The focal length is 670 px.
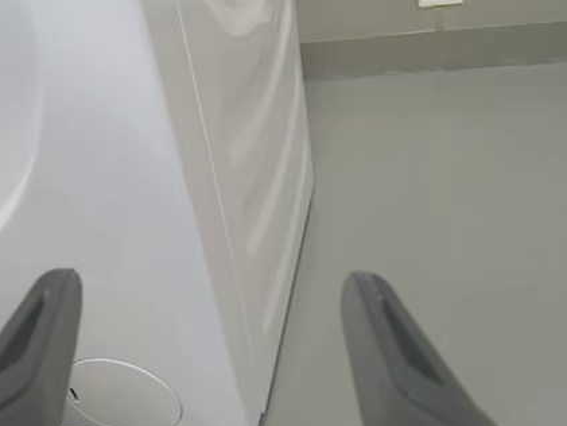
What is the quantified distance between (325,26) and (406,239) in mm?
465

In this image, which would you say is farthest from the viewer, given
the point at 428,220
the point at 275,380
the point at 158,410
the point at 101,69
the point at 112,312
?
the point at 428,220

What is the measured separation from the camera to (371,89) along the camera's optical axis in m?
1.050

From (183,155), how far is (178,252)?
0.072m

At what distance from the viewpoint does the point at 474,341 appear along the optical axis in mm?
639

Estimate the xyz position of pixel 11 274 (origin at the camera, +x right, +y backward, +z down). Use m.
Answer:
(-0.197, -0.461, 0.046)

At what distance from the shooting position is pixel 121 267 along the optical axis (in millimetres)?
439

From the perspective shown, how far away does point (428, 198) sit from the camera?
32.21 inches

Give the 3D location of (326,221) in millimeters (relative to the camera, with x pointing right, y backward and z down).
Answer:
(49, -808, 12)

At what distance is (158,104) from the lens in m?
0.354

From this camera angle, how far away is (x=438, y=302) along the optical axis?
2.246 ft

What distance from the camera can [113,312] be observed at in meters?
0.469

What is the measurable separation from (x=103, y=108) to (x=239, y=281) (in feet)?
0.620

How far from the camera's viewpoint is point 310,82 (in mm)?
1092

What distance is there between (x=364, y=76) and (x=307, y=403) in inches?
24.48

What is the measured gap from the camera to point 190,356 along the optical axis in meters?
0.487

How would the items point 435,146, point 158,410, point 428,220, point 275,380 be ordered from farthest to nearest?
point 435,146
point 428,220
point 275,380
point 158,410

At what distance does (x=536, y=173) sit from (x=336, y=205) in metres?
0.237

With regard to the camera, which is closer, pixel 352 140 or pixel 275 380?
pixel 275 380

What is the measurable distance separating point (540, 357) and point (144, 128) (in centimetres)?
42.7

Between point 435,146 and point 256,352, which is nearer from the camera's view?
point 256,352

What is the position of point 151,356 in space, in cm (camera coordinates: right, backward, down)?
(-10.0, -49.4, 10.9)

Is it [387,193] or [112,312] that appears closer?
[112,312]
